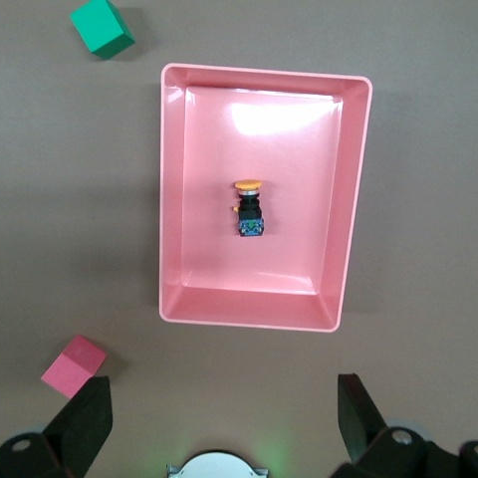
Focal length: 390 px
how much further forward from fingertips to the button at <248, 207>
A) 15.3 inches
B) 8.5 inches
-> A) 15.3 inches
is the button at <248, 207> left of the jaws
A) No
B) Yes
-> A) No
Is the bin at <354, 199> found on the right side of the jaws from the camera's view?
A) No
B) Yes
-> B) Yes
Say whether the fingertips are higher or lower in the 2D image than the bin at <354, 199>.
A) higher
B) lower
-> B) lower
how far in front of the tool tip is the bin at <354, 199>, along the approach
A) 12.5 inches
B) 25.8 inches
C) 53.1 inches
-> A) 12.5 inches
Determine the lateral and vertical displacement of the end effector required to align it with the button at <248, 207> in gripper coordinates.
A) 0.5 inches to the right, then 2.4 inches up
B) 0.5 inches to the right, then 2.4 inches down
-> A) 0.5 inches to the right, then 2.4 inches up
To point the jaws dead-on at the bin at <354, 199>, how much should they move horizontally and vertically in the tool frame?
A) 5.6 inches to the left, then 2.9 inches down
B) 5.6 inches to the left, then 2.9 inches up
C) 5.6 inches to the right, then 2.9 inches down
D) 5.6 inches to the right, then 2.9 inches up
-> D) 5.6 inches to the right, then 2.9 inches up
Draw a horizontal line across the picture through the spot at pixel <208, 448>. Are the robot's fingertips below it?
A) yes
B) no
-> B) no
